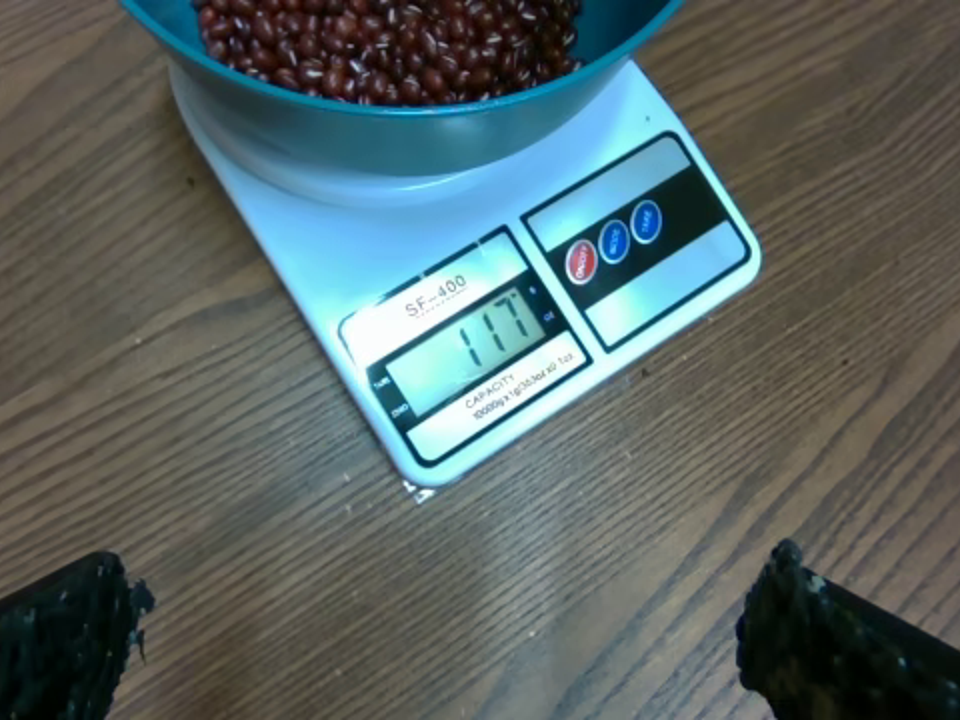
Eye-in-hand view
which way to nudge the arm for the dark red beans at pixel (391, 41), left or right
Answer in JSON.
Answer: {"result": "left"}
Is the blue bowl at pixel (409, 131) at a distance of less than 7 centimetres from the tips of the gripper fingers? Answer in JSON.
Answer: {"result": false}
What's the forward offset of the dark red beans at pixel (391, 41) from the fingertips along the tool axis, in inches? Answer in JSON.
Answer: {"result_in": 6}
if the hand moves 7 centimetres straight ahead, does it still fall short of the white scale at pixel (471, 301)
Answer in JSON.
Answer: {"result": true}
